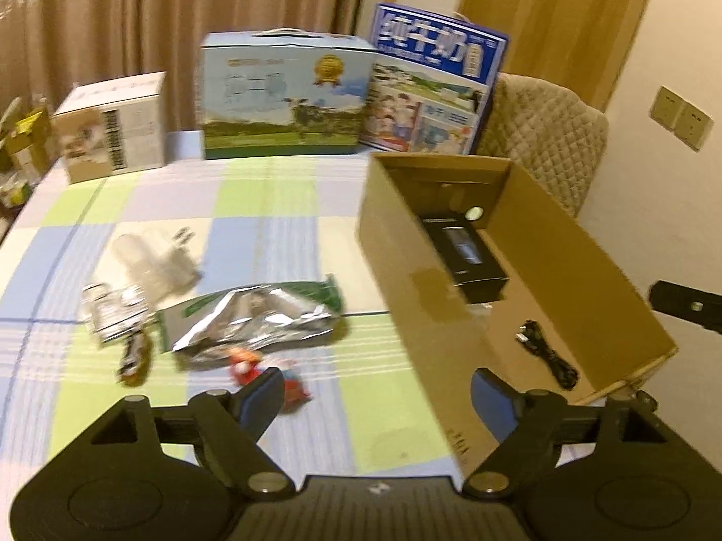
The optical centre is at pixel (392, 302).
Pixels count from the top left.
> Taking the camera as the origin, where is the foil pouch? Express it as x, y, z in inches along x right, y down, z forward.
[-4.2, 1.1, 13.9]
